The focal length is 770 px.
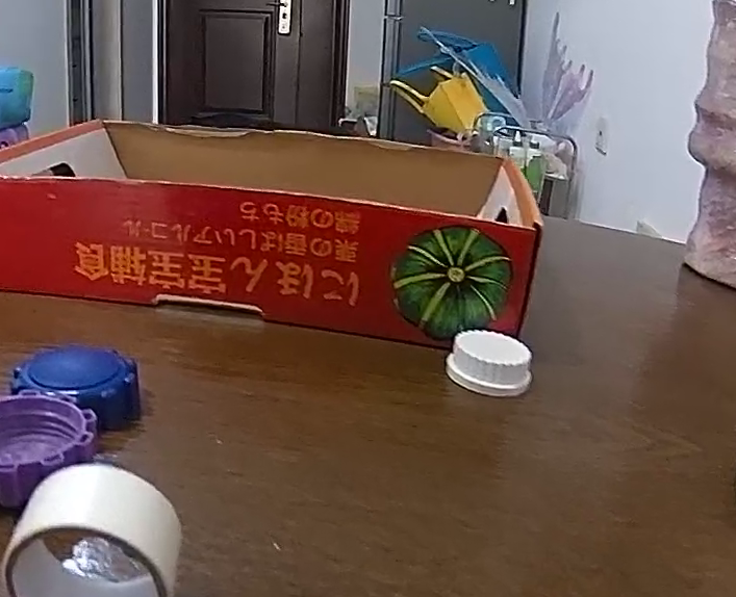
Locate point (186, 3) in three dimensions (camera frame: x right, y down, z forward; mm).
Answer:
(-1042, -1912, 4603)

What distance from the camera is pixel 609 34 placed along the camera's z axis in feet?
6.336

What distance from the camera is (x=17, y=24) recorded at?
2.796m

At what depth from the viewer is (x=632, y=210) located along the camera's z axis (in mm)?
1708

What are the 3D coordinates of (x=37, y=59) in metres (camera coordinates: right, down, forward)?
(-1.358, -1.098, 3.061)

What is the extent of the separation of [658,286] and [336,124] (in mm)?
4422

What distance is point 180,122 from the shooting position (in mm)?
4866

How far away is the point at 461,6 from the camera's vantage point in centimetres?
301.4

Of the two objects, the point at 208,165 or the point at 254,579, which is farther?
the point at 208,165

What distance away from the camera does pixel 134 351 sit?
0.359 metres

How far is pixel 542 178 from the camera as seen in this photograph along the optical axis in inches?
81.96

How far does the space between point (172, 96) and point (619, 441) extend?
4.859 meters

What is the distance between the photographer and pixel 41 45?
10.037 feet

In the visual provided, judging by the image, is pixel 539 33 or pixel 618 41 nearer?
pixel 618 41

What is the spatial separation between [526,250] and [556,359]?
70 mm

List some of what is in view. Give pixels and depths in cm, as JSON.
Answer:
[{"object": "tape roll", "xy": [95, 570], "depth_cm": 19.6}]

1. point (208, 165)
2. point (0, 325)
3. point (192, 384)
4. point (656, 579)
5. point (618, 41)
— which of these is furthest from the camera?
point (618, 41)

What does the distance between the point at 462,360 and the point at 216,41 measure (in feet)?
15.523
